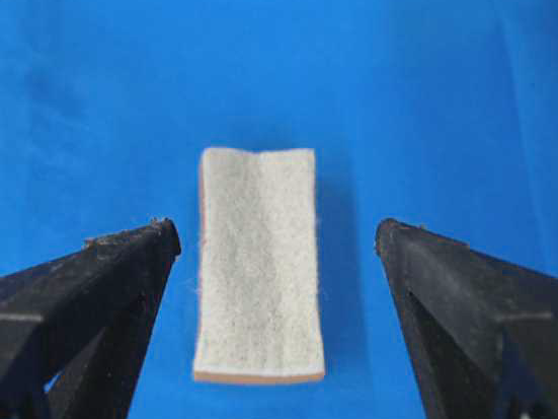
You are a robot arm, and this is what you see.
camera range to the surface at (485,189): 34.8 cm
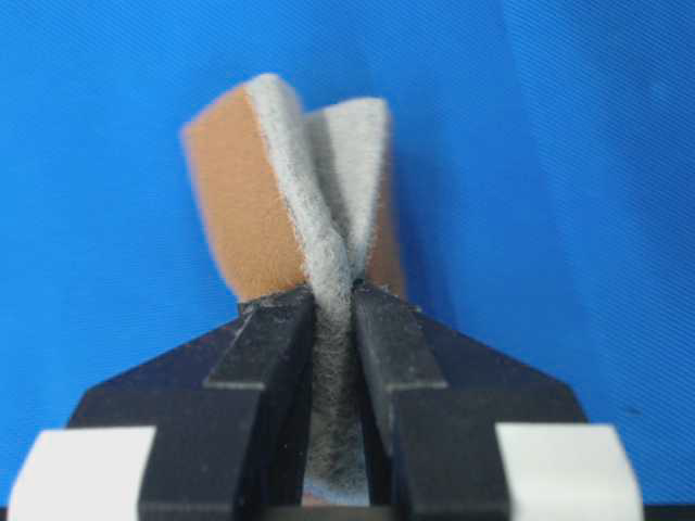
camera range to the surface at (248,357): 9.6 cm
